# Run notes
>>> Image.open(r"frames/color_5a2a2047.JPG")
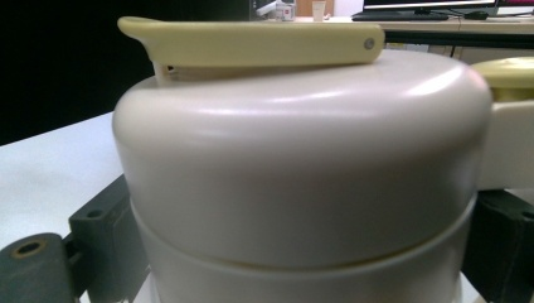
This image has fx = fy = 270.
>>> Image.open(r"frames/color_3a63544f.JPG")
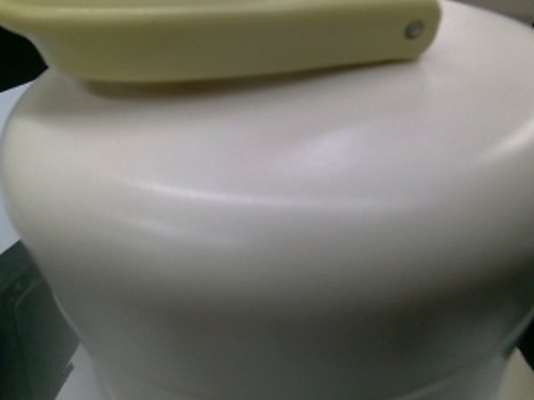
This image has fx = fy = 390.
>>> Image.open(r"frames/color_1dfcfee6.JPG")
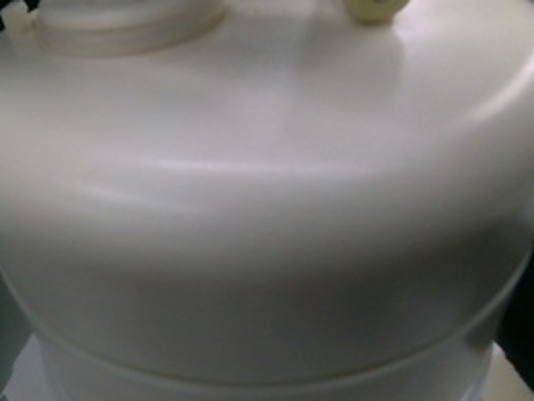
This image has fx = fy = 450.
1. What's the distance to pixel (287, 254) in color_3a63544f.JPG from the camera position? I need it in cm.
It's about 3.9 cm away.
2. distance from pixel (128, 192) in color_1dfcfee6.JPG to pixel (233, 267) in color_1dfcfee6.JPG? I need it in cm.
It comes to 1.3 cm.
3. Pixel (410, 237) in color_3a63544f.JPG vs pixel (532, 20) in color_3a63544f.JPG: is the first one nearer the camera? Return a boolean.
True
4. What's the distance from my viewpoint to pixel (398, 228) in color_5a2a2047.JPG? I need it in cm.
Roughly 4.8 cm from the viewpoint.
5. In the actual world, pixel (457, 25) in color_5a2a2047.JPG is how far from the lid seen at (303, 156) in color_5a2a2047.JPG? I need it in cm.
About 141.4 cm, straight-line.
